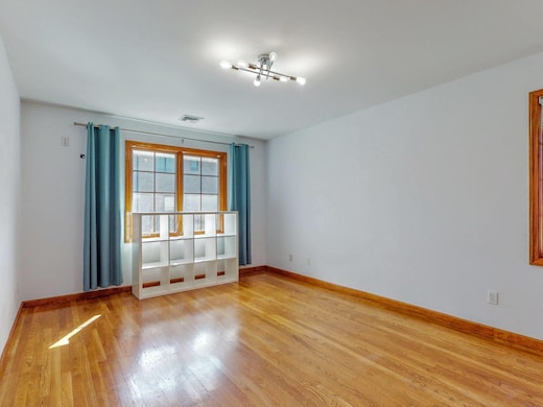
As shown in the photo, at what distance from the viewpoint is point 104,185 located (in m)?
4.04

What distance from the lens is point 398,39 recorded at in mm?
2285

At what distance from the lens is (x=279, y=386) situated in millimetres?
2002

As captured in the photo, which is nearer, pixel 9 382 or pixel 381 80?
pixel 9 382

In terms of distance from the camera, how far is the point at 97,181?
4038 millimetres

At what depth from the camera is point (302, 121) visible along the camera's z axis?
4504mm

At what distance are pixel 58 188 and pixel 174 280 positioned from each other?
1976 mm

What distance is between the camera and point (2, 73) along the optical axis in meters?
2.44

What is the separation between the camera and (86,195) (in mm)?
3931

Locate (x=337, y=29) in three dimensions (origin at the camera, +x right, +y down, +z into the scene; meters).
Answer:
(0.48, -1.25, 2.17)

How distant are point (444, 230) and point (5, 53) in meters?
4.26

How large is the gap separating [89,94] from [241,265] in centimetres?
331

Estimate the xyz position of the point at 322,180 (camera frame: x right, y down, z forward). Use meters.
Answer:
(0.77, -0.35, 4.56)

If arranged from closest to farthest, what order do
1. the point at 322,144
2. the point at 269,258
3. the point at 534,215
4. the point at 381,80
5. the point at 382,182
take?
the point at 534,215, the point at 381,80, the point at 382,182, the point at 322,144, the point at 269,258

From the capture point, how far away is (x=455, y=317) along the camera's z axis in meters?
2.95

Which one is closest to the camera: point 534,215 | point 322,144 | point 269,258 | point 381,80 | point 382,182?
point 534,215

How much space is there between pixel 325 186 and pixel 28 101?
391cm

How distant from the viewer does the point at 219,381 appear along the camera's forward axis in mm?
2072

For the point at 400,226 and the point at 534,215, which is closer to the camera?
the point at 534,215

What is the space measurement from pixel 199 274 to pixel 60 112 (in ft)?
9.68

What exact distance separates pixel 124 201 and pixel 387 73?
369 cm

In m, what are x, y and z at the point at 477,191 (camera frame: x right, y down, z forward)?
(1.97, -0.11, 2.84)

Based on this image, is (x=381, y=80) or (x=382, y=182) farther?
(x=382, y=182)
